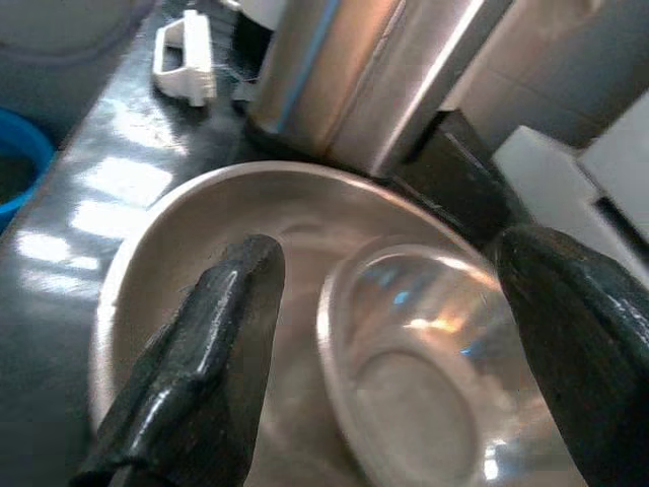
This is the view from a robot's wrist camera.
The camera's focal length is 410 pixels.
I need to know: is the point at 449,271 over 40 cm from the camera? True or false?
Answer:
False
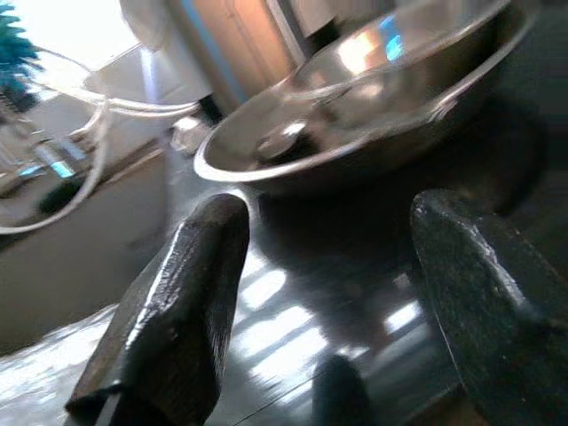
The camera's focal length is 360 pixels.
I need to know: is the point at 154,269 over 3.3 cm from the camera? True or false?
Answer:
True
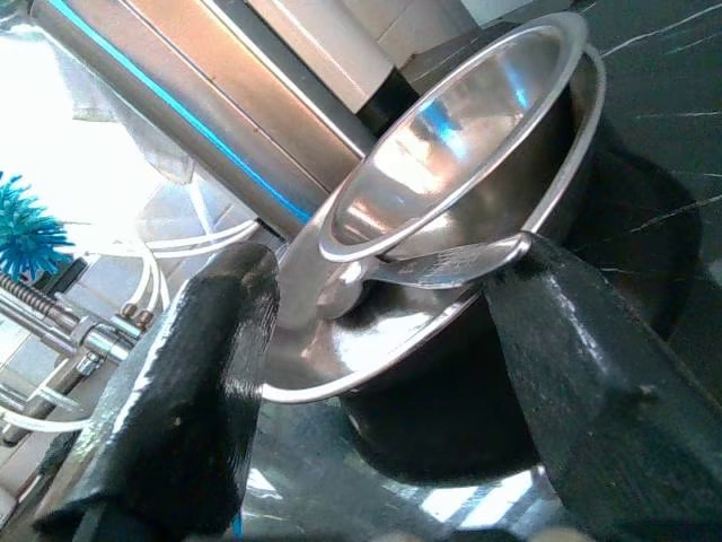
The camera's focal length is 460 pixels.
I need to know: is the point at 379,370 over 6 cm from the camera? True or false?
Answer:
True
